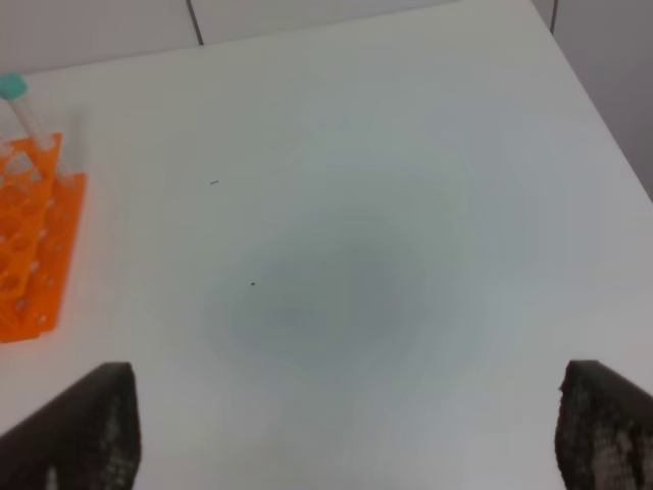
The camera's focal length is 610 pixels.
[request] Please determine whether point (464, 212) is closer to the camera than point (47, 426). Format: JSON
[reply] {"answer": false}
[request] In this picture, how far from the camera is point (443, 178)? In mm, please. Format: JSON
[reply] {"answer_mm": 514}
[request] Determine whether point (514, 149) is located at a distance greater than 370 millimetres from the camera. Format: JSON
[reply] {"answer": true}
[request] Can you tell how far point (358, 307) is from the camera? In mm, please. Format: JSON
[reply] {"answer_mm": 442}
[request] How far does the camera sit from point (415, 426)? In mm, please. Format: JSON
[reply] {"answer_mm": 381}
[request] What distance is there between point (514, 149) and point (358, 307)? In mm, please. Format: JSON
[reply] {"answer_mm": 205}
[request] Determine the distance from point (570, 146) to point (443, 178). In mm, please. Format: JSON
[reply] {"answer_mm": 110}
[request] Could you check if point (570, 146) is closer to the camera than 400 millimetres? Format: JSON
[reply] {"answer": false}
